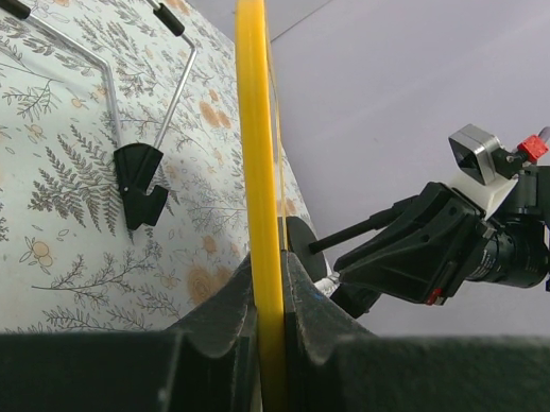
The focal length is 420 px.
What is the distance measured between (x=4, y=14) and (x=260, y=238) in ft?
1.084

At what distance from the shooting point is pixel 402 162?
72.3 cm

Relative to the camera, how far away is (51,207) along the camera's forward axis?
27.0cm

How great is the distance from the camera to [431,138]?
0.705 m

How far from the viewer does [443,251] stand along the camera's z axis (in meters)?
0.359

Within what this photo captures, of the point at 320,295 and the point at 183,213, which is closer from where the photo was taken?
the point at 320,295

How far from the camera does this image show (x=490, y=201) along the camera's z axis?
35.2 cm

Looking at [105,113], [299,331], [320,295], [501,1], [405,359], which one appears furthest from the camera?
[501,1]

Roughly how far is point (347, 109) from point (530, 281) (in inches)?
18.52

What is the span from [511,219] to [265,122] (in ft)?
1.291

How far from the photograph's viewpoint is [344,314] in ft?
0.298

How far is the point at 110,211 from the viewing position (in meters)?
0.316

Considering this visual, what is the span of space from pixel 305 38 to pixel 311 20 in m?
0.038

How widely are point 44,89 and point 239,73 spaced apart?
28.5 cm

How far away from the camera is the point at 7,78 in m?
0.286

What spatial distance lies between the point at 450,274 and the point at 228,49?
22.23 inches

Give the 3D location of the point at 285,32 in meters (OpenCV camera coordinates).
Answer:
(0.021, -0.359, 0.864)

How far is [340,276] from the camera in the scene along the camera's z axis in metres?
0.371

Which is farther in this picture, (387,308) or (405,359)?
(387,308)

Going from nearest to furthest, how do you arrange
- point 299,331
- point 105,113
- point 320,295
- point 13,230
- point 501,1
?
1. point 299,331
2. point 320,295
3. point 13,230
4. point 105,113
5. point 501,1

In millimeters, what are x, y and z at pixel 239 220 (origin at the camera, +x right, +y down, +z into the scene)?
(-42, 17, 496)

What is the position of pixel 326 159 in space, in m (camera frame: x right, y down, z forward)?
(0.097, -0.087, 0.789)

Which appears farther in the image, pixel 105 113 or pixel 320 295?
pixel 105 113
